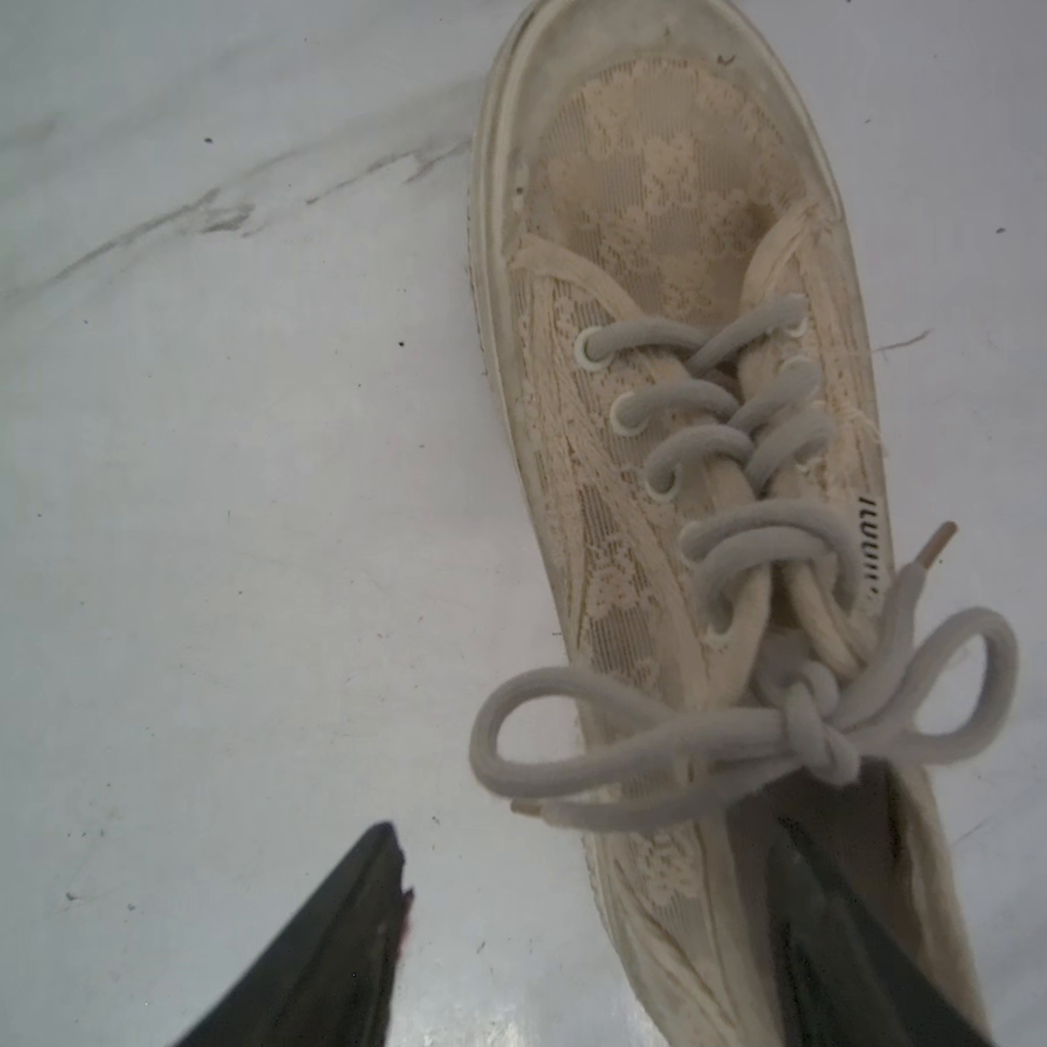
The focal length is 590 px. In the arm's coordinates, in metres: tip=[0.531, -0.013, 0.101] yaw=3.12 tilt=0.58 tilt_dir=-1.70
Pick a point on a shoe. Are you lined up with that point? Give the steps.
Shoe: pixel (667, 303)
Spot straight below the gripper: (564, 739)
Error right in the picture ≈ 0.021 m
Error up in the picture ≈ 0.103 m
Picture right, in the arm's axes = (cos(yaw), sin(yaw)) = (cos(3.12), sin(3.12)) = (-1.000, 0.022)
Picture up, in the arm's axes = (-sin(yaw), cos(yaw)) = (-0.022, -1.000)
Move = error right × picture right + error up × picture up = 0.021 × (-1.000, 0.022) + 0.103 × (-0.022, -1.000) = (-0.023, -0.103) m
Target = tip + move = (0.531, -0.013) + (-0.023, -0.103) = (0.508, -0.116) m
Distance to move = √((-0.023)² + (-0.103)²) = 0.106 m
Lined up (within 0.02 m)? 0.106 ≥ 0.02, so no
